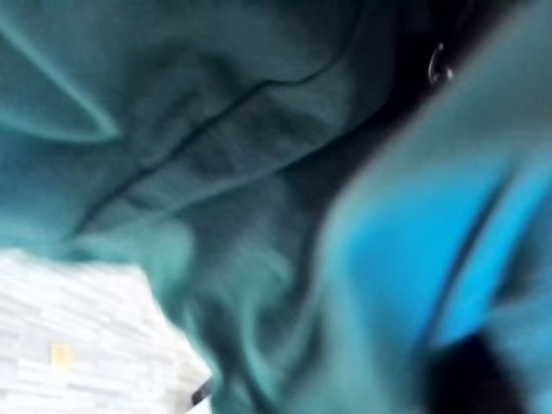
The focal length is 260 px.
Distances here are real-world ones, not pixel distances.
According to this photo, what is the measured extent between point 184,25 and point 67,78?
4.2 cm

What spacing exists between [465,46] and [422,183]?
1.53 inches

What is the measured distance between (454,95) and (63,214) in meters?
0.121

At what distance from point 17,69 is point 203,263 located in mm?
73

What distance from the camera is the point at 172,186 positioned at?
0.087 meters

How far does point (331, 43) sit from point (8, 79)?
8.3cm

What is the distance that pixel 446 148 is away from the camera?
0.067 metres

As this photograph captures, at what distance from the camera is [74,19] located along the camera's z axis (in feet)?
0.231

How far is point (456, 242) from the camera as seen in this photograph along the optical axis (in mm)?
54

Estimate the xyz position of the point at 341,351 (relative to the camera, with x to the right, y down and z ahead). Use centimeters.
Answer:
(1.6, 3.8, 7.3)

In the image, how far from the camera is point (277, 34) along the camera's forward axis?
0.067 metres

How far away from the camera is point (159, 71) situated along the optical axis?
72 millimetres

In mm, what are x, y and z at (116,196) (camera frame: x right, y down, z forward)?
(-57, -6, 90)

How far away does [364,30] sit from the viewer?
0.066 meters

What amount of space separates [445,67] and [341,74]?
0.028 meters

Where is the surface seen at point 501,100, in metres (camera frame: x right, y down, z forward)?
(0.052, -0.027, 0.061)

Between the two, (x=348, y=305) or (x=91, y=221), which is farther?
(x=91, y=221)

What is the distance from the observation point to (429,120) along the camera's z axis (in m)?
0.065

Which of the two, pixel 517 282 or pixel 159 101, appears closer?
pixel 517 282

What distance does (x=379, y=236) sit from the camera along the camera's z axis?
6.0 centimetres
